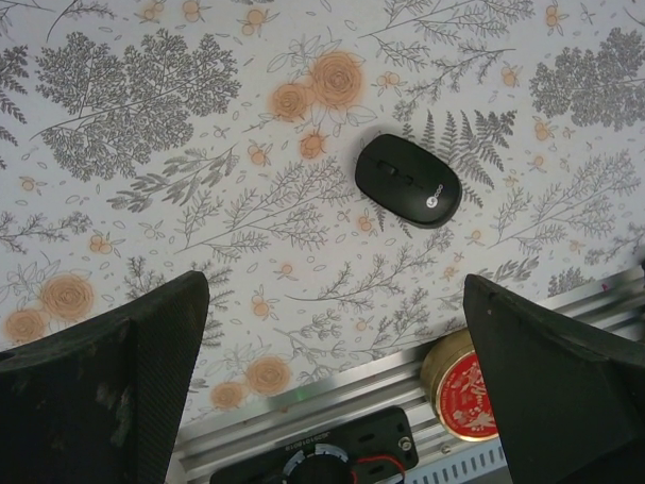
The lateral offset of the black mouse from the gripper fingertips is 5.4cm to the right.
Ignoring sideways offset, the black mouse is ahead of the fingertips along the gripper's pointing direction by 16.8cm.
